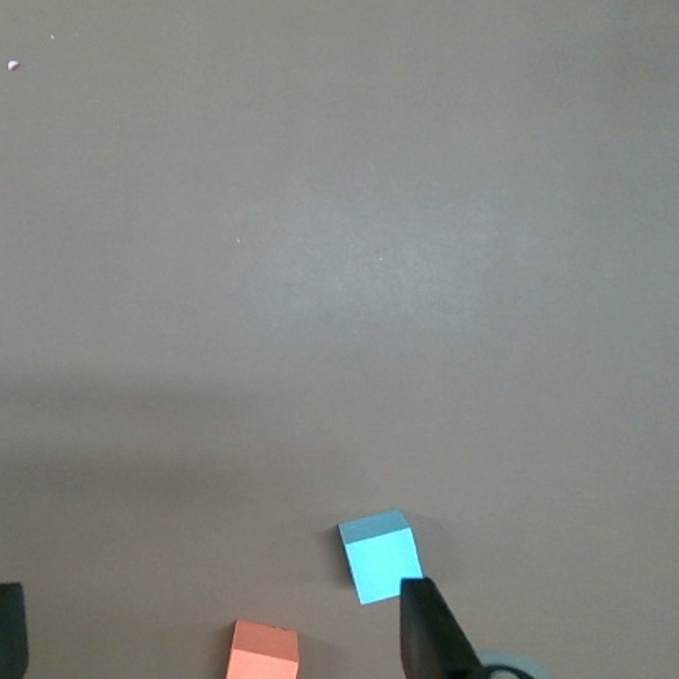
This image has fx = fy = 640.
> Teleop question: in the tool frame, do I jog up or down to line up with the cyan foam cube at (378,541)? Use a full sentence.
In the tool frame, the vertical direction toward the cyan foam cube at (378,541) is down.
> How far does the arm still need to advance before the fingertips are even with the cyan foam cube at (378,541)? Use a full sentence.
The axial distance from the jaws to the cyan foam cube at (378,541) is 15.4 inches.
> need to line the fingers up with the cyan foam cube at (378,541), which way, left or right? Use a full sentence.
In this image, the cyan foam cube at (378,541) sits on the gripper's right.
